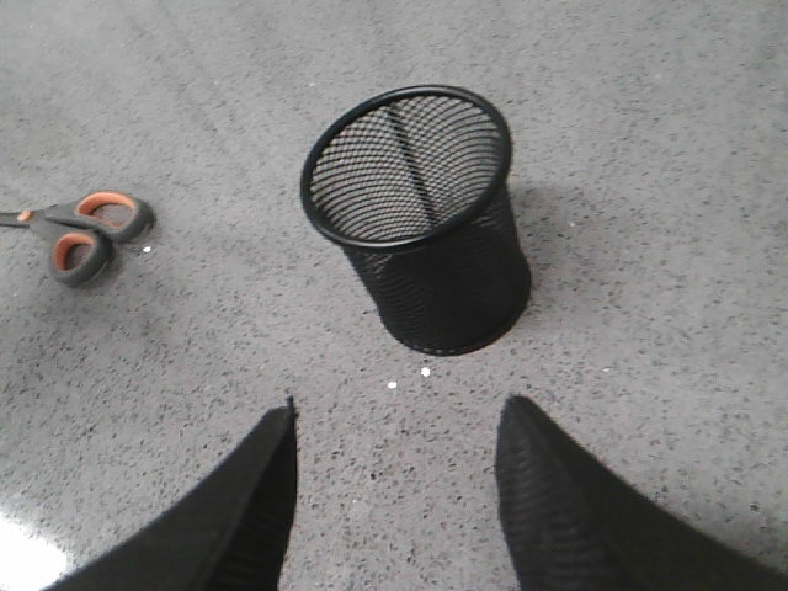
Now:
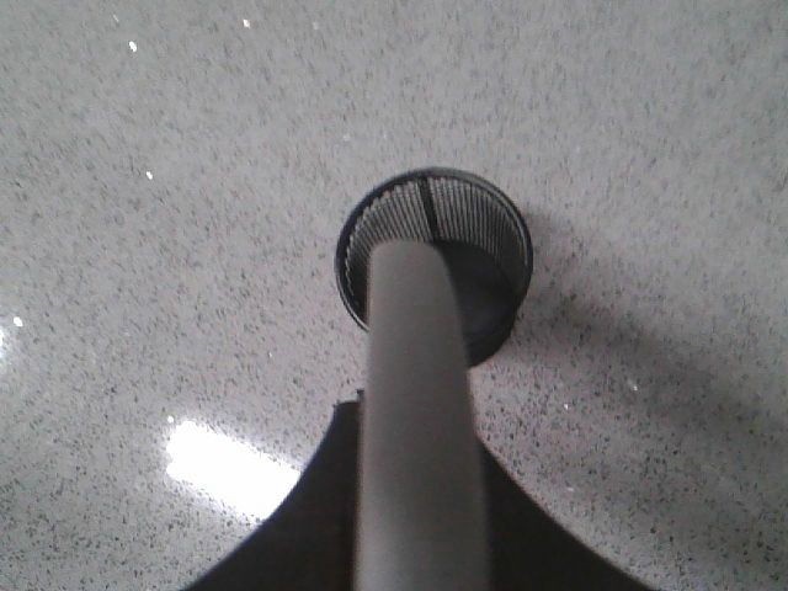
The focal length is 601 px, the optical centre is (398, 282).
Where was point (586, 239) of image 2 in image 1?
[600, 199]
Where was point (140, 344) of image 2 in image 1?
[124, 378]
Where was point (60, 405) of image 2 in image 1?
[32, 453]
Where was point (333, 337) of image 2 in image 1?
[327, 339]
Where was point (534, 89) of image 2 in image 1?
[524, 88]
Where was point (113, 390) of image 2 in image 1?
[89, 430]
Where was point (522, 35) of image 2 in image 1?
[507, 52]
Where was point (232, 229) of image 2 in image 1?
[227, 256]
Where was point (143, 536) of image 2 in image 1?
out of view
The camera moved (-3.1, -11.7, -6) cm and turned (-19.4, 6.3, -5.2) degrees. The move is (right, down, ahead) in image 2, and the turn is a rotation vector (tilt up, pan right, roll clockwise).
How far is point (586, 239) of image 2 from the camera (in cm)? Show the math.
Same point in image 1: (600, 199)
Lens distortion: small
With the camera's turn undone = (600, 199) rotated by (19.4, -6.3, 5.2) degrees = (562, -3)
Parallax in y = -3 - 239 = -242 px
Pixels from centre = -3 - 282 = -285 px
Depth = (focal length · move down - pixels from centre · move ahead) / parallax = (601 · (-11.7) - (-285) · (-6)) / (-242) = (-7031.7 - 1710) / (-242) = -8741.7 / (-242) = 36.1 cm
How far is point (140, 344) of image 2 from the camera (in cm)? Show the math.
Same point in image 1: (124, 378)
Lens distortion: small
With the camera's turn undone = (124, 378) rotated by (19.4, -6.3, 5.2) degrees = (37, 142)
Parallax in y = 142 - 344 = -202 px
Pixels from centre = 142 - 282 = -140 px
Depth = (focal length · move down - pixels from centre · move ahead) / parallax = (601 · (-11.7) - (-140) · (-6)) / (-202) = (-7031.7 - 840) / (-202) = -7871.7 / (-202) = 39.0 cm
